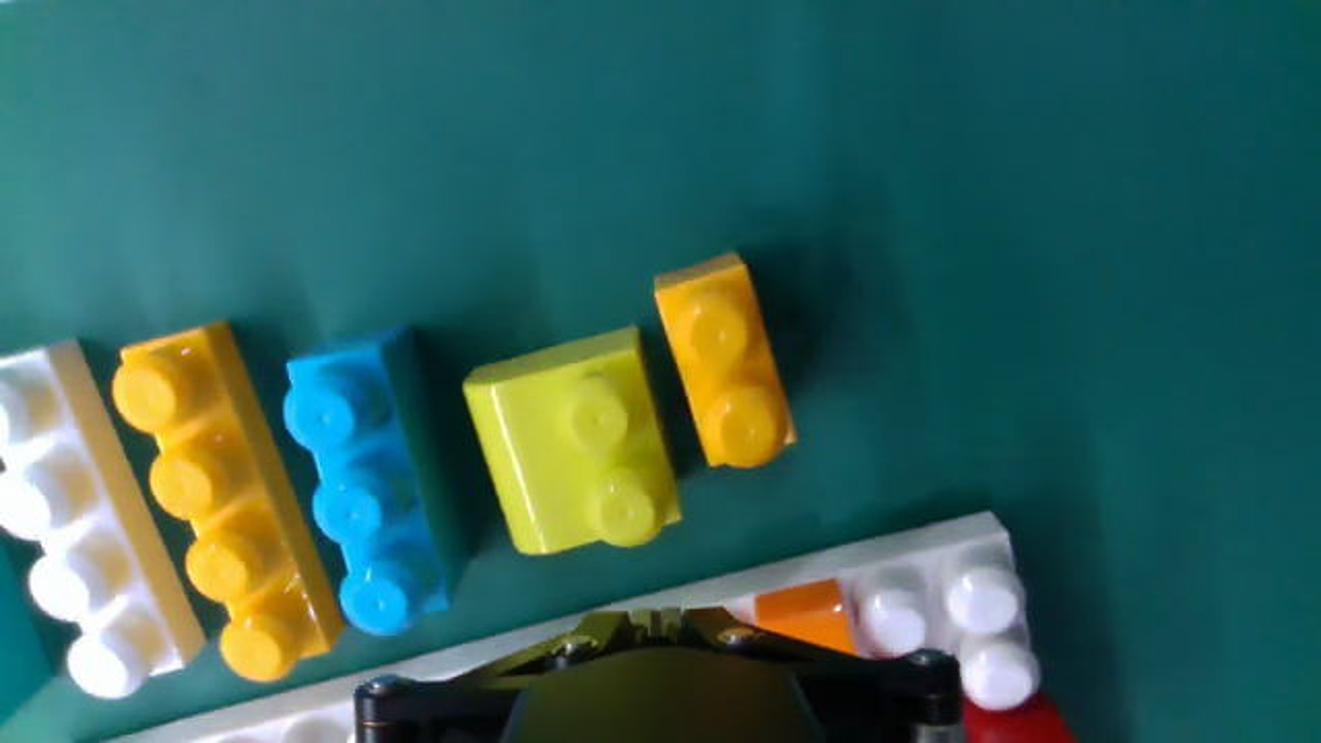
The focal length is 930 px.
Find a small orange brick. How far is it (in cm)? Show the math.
Position in the image: (723, 366)
Edge pixels: (682, 377), (771, 351)
Size in the image = √((771 − 682)² + (377 − 351)²) = 93 px
Actual size ≈ 3.0 cm
Depth = focal length × actual size / size in the image = 930 × 3.0 / 93 = 30.0 cm
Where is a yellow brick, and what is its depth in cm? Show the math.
Position in the image: (578, 436)
Edge pixels: (490, 472), (662, 429)
Size in the image = √((662 − 490)² + (472 − 429)²) = 177 px
Actual size ≈ 6.3 cm
Depth = focal length × actual size / size in the image = 930 × 6.3 / 177 = 33.1 cm
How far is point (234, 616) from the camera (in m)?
0.335
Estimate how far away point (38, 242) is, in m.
0.339
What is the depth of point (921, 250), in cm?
34.0
